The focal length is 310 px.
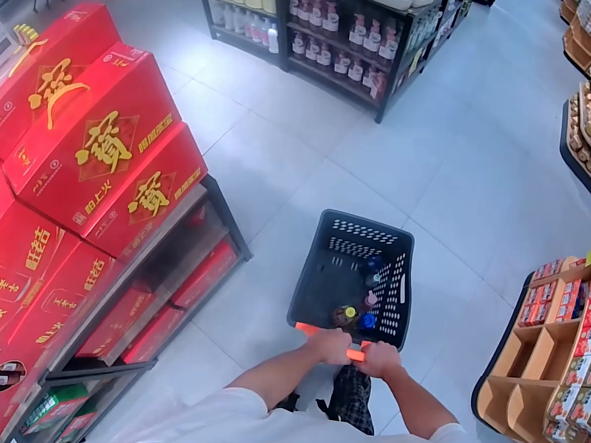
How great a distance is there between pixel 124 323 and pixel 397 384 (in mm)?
878

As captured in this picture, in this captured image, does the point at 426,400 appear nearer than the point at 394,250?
Yes

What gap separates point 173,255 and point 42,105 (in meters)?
0.611

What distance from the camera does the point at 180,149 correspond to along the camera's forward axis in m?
0.656

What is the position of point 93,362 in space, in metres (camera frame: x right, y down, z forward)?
(-0.739, 0.532, 0.879)

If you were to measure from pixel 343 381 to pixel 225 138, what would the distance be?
5.200 ft

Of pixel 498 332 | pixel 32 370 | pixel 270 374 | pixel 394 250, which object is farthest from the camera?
pixel 498 332

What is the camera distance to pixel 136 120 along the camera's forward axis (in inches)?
19.88

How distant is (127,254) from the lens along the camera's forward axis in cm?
69.0

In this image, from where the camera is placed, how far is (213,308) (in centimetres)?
148.4

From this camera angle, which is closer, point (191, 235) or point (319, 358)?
point (319, 358)

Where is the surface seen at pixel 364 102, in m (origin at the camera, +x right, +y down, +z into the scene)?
(0.506, -0.848, 2.064)

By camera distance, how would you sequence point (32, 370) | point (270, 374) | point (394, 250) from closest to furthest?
point (270, 374)
point (32, 370)
point (394, 250)

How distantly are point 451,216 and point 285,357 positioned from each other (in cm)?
161.7

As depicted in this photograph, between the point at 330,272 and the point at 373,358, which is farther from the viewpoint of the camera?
the point at 330,272

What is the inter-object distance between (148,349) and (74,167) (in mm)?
1043

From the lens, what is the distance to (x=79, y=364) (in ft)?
2.555

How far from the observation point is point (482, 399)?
47.67 inches

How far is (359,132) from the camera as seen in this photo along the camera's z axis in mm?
1921

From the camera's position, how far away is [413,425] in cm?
43.4

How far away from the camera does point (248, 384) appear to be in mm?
405

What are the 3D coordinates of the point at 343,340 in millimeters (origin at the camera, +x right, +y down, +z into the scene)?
(112, 265, 650)

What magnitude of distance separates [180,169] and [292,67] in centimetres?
167.5
